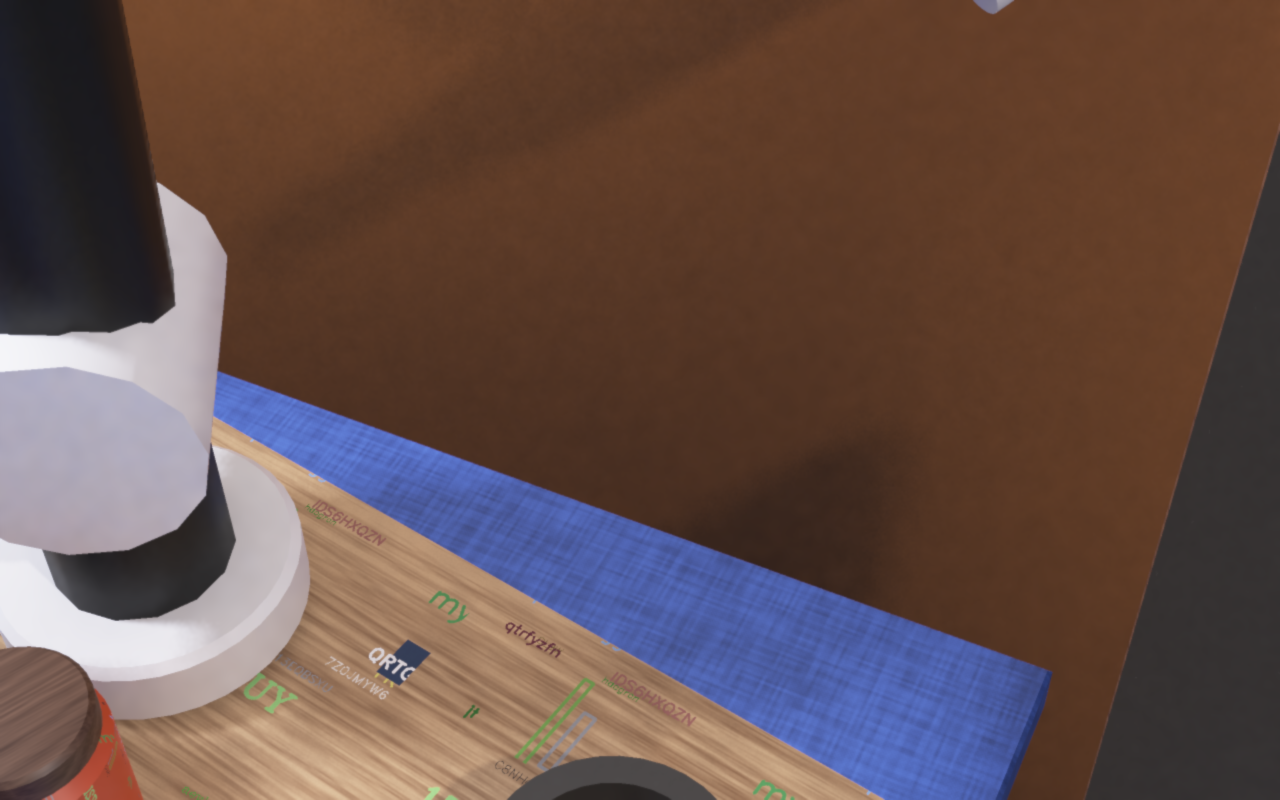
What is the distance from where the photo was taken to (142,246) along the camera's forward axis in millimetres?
665

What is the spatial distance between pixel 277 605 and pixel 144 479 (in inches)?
4.48

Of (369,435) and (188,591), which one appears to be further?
(369,435)

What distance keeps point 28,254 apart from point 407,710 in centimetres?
26.0

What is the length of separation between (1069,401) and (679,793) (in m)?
0.493

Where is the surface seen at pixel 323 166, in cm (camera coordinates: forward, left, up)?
(127.0, 21.4, 15.8)

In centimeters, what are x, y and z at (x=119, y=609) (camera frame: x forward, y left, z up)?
(77.5, 21.4, -8.6)

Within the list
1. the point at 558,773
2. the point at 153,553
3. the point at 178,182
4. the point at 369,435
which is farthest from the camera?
the point at 178,182

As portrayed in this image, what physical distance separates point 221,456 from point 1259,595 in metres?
1.108

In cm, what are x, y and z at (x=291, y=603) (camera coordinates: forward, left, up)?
(80.4, 14.9, -8.7)

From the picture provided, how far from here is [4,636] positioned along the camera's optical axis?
78.2cm

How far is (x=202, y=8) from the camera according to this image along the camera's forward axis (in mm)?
1219

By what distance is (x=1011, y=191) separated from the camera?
1.026 meters

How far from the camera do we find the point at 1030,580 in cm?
123.1

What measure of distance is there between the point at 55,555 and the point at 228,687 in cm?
9.0

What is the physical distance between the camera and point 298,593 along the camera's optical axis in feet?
2.660

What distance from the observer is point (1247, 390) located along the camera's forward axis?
6.025ft

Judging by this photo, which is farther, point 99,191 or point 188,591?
point 188,591

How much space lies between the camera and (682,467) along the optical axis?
1.314 meters

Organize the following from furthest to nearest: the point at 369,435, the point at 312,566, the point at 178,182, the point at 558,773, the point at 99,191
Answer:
the point at 178,182 > the point at 369,435 > the point at 312,566 > the point at 558,773 > the point at 99,191

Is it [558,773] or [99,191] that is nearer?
[99,191]

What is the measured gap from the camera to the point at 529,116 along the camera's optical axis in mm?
1152

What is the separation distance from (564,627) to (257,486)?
15.0cm
